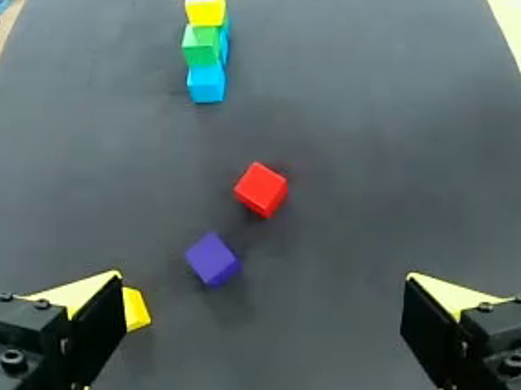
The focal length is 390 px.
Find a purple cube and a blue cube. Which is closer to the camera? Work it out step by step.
Purple cube: pixel (213, 262), depth ≈ 27.7 cm
Blue cube: pixel (204, 79), depth ≈ 35.9 cm
Comparison: 27.7 < 35.9
Answer: purple cube
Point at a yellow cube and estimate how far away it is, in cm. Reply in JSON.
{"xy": [204, 2], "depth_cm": 32.9}
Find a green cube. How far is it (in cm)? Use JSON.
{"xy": [200, 39], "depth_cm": 34.4}
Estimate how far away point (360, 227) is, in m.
0.309
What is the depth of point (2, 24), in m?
1.701
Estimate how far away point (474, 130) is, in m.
0.341
